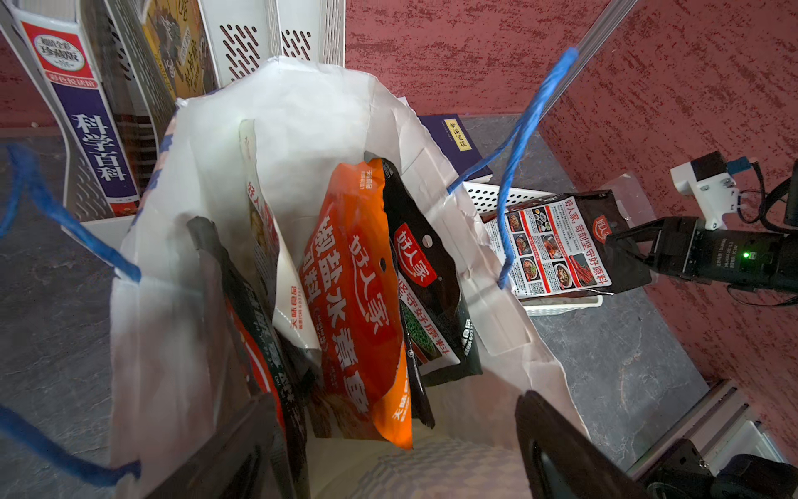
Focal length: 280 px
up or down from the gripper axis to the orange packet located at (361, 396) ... down
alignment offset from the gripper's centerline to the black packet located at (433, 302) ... right: 2.6 centimeters, down: 3.3 centimeters
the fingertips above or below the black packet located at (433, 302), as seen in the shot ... below
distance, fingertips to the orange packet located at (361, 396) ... 11.2 centimeters
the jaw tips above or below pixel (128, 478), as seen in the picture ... above
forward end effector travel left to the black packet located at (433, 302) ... 9.7 centimeters
